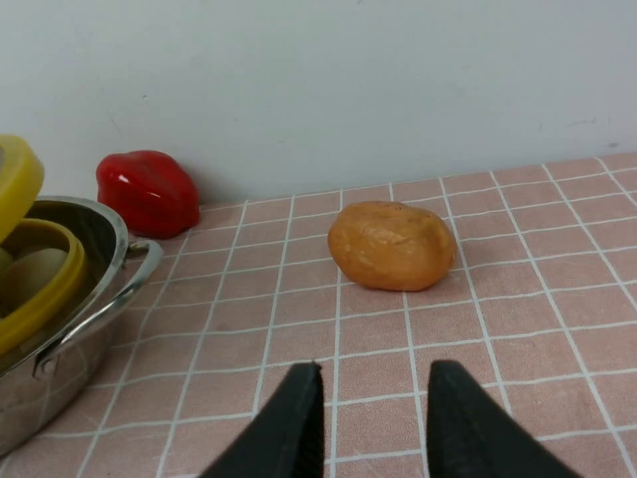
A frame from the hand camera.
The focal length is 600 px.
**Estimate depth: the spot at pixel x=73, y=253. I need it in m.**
0.354 metres

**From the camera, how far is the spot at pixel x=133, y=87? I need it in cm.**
50.1 centimetres

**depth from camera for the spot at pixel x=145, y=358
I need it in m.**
0.379 metres

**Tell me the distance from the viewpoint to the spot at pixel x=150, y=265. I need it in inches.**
13.5 inches

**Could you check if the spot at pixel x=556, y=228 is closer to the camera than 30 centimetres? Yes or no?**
no

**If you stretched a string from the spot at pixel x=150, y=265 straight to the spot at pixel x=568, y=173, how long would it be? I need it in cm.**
32.8 centimetres

